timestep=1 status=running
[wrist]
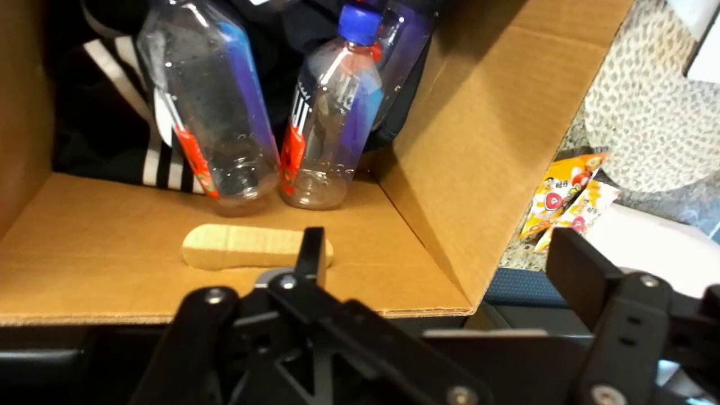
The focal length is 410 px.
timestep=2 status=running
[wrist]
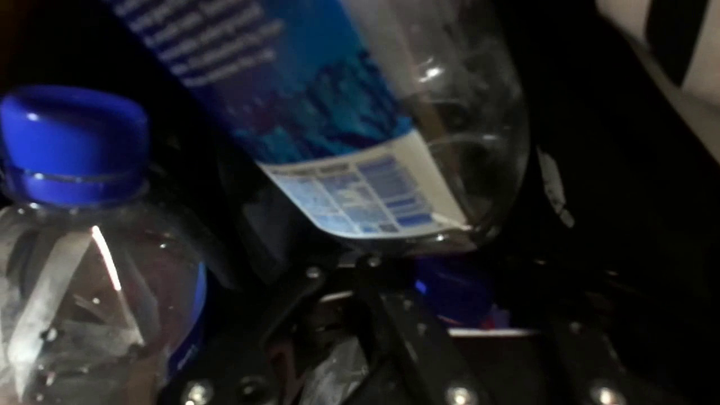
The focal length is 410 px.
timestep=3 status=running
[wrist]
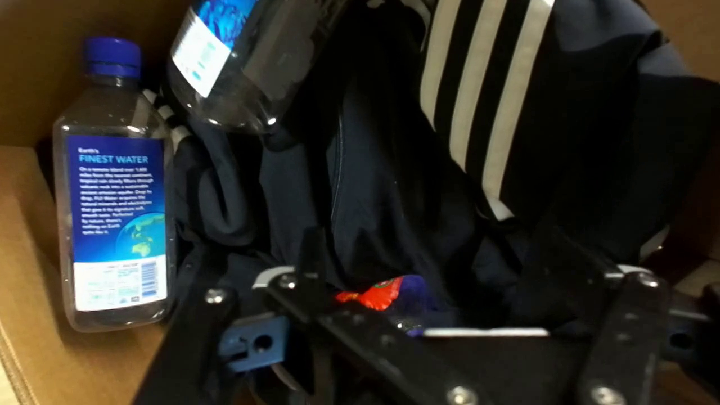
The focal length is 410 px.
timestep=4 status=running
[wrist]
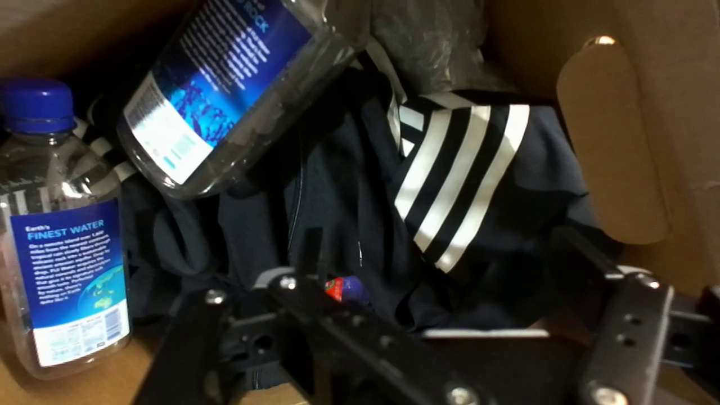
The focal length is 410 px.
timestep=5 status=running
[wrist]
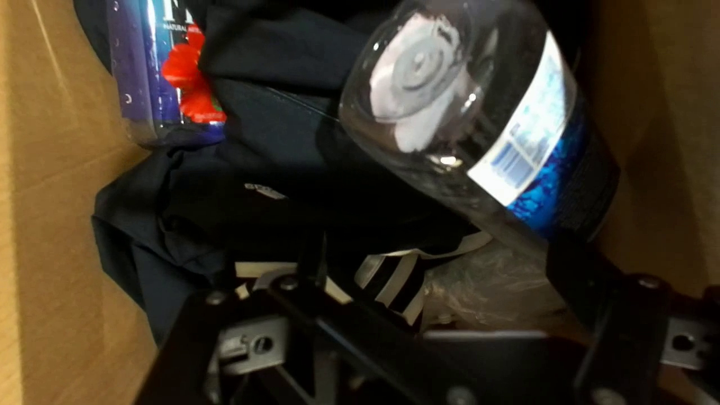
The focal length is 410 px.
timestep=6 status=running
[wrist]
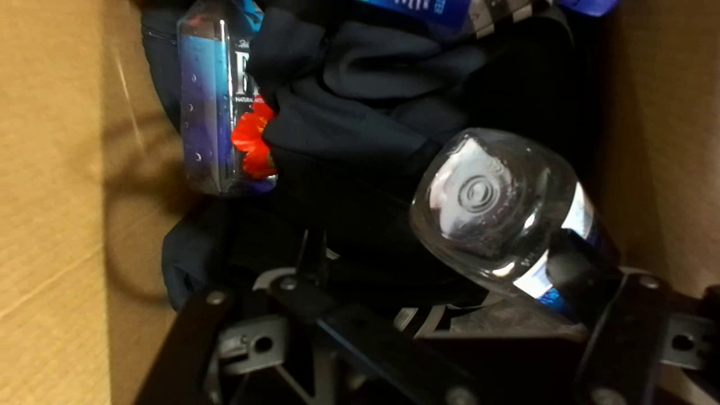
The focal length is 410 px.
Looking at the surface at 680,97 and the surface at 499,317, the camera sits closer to the surface at 680,97.
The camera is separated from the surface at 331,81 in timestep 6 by 234 mm.
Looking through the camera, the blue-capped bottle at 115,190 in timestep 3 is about 238 mm away.
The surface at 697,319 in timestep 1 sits 110 mm from the camera.
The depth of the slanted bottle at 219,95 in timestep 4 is 186 mm.
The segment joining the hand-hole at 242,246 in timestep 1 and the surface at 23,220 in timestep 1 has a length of 139 mm.
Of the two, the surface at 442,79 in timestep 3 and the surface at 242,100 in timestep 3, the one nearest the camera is the surface at 442,79 in timestep 3.
